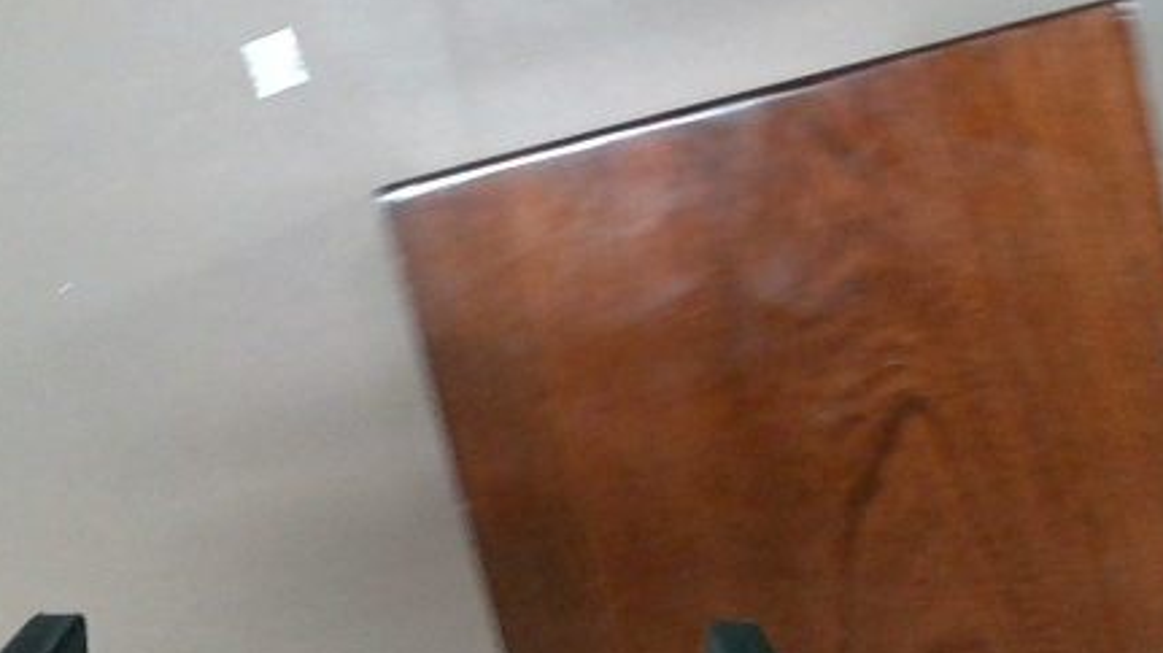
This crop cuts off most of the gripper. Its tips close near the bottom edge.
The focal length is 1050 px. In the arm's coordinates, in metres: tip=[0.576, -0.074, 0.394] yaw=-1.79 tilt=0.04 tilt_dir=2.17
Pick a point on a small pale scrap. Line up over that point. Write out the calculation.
Small pale scrap: pixel (273, 55)
Going straight down, the gripper lands at: (449, 367)
Gap right in the image ≈ -0.100 m
Gap up in the image ≈ 0.120 m
Image right, in the arm's axes = (cos(yaw), sin(yaw)) = (cos(-1.79), sin(-1.79)) = (-0.217, -0.976)
Image up, in the arm's axes = (-sin(yaw), cos(yaw)) = (0.976, -0.217)
Move = gap right * image right + gap up * image up = -0.100 * (-0.217, -0.976) + 0.120 * (0.976, -0.217) = (0.139, 0.072) m
Target = tip + move = (0.576, -0.074) + (0.139, 0.072) = (0.715, -0.002) m
Length of the move = sqrt(0.139^2 + 0.072^2) = 0.157 m
Lined up to begin with (within 0.02 m)? 0.157 >= 0.02, so no
